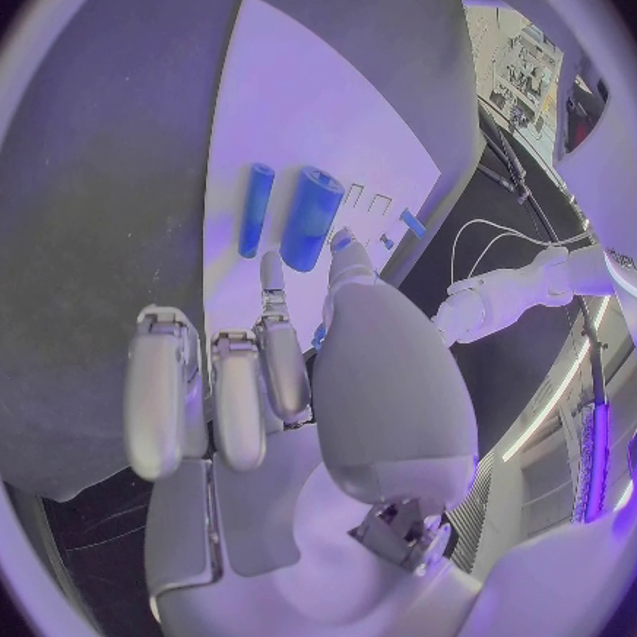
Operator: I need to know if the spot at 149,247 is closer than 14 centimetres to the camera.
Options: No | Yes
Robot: Yes
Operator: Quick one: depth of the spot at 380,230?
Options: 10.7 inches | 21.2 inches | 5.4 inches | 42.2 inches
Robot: 10.7 inches
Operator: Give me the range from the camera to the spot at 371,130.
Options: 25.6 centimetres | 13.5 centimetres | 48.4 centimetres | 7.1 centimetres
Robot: 13.5 centimetres
